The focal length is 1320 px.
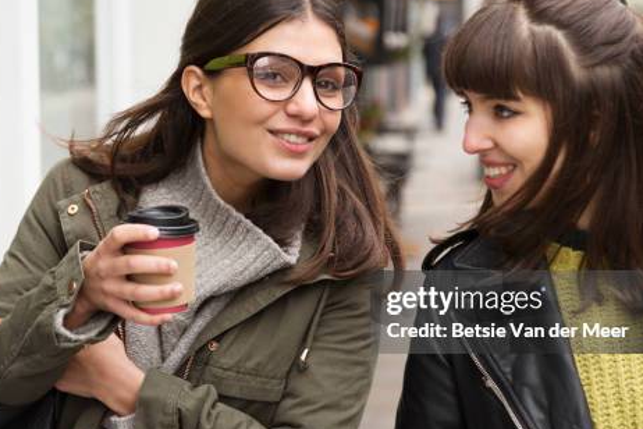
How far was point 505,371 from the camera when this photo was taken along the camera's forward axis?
2.30m

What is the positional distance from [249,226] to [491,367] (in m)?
0.54

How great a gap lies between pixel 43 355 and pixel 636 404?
1.00 metres

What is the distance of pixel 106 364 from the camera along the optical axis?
2303mm

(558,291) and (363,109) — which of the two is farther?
(363,109)

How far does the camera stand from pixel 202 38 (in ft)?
8.31

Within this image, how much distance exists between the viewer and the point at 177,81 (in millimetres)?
2681

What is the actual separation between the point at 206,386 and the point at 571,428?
0.63 meters

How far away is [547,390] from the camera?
2.28 meters

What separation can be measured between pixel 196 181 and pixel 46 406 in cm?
54

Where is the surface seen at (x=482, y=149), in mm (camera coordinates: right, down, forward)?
(281, -113, 2319)

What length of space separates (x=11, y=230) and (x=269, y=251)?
2.15 metres

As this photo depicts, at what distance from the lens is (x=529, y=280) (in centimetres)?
240

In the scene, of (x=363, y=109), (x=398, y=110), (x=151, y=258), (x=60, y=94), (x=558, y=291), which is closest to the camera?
(x=151, y=258)

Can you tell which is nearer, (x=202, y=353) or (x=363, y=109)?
(x=202, y=353)

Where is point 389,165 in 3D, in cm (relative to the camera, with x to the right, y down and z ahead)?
(19, -14, 371)

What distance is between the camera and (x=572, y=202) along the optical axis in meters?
2.36

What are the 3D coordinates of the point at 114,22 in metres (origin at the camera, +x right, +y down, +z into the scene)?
(-1.12, -1.03, 7.13)

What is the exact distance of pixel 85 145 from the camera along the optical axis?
2.73 m

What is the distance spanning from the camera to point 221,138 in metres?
2.51

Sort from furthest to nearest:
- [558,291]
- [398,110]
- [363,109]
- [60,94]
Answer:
1. [398,110]
2. [363,109]
3. [60,94]
4. [558,291]

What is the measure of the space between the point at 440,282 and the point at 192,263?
0.54m

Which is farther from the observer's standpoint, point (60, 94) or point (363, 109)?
point (363, 109)
